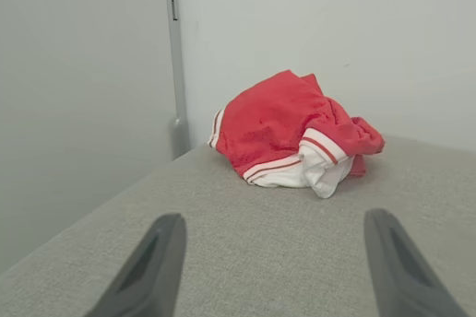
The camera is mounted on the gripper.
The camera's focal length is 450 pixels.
The real width of the garment near 309,135 is roughly 11.5cm.
Looking through the camera, the garment near 309,135 is about 40.0cm away.
